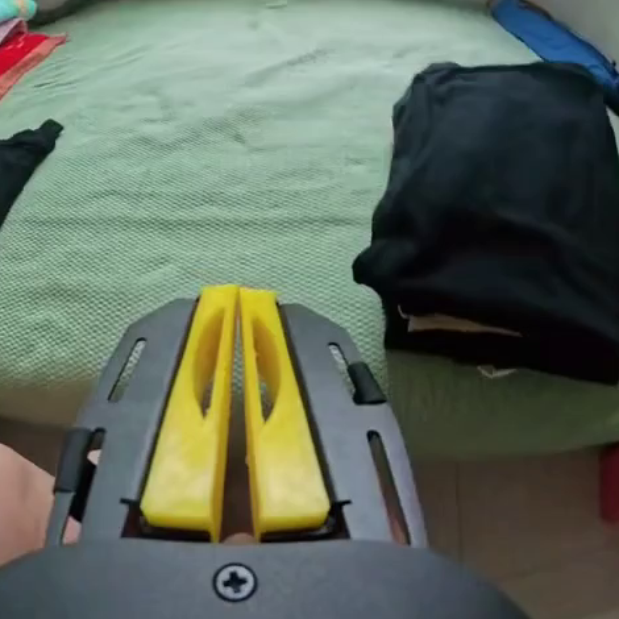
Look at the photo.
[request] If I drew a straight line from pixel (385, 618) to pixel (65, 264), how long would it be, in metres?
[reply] 0.520 metres
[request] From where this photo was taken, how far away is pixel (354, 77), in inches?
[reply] 27.9 inches
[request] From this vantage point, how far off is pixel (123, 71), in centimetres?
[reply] 71.6 centimetres
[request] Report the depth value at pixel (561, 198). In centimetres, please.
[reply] 33.6 centimetres
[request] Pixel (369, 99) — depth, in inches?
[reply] 25.6 inches
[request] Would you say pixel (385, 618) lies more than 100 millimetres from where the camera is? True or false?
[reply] false
